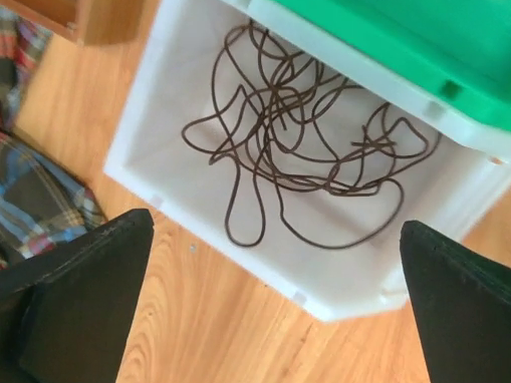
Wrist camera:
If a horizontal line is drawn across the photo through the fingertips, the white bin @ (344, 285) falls below it.
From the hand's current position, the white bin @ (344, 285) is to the right.
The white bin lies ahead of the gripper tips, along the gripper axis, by 2.0 centimetres.
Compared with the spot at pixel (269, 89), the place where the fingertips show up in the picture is lower.
